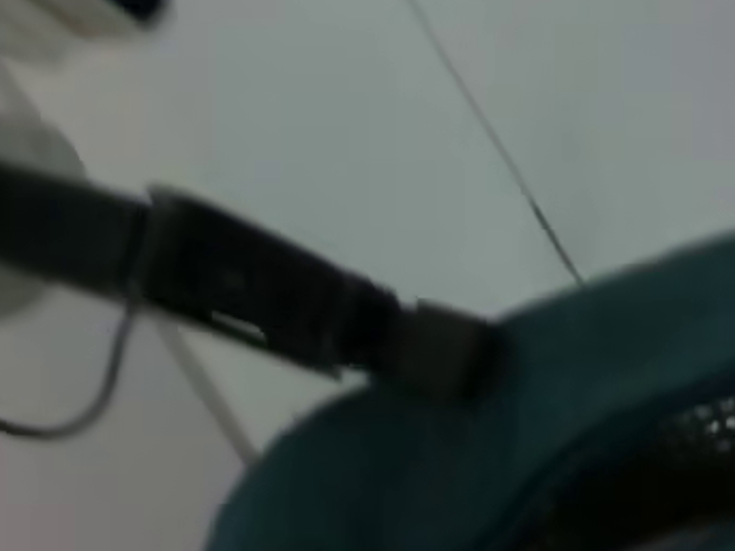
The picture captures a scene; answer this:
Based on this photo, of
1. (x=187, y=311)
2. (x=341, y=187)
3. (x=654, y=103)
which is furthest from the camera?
(x=341, y=187)

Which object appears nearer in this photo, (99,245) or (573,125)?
(99,245)

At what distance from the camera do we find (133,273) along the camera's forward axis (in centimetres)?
30.1

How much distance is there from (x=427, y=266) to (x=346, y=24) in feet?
0.523

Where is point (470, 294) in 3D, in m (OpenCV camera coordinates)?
(0.061, 0.011, 0.763)

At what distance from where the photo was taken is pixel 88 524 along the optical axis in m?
1.413

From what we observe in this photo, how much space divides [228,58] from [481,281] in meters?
0.235

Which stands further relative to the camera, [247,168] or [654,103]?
[247,168]

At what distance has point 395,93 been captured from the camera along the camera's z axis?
0.711m

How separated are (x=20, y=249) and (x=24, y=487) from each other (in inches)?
44.60

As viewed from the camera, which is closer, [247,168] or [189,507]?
[247,168]

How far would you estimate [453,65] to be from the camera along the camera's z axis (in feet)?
2.152

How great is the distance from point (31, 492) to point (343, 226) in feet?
2.280

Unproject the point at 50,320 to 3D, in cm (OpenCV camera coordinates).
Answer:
(-33.4, 4.8, 139.5)

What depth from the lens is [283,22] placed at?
76.3 cm

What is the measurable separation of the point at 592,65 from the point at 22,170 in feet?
1.043

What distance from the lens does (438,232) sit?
2.478ft

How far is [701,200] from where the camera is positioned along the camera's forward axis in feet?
1.872

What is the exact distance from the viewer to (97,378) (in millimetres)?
1409

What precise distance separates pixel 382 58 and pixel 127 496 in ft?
2.782

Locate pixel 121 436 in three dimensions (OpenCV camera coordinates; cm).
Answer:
(-26.6, 17.4, 142.2)

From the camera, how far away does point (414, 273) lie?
2.645ft

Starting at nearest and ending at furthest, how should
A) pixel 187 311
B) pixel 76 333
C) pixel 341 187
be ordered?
pixel 187 311, pixel 341 187, pixel 76 333
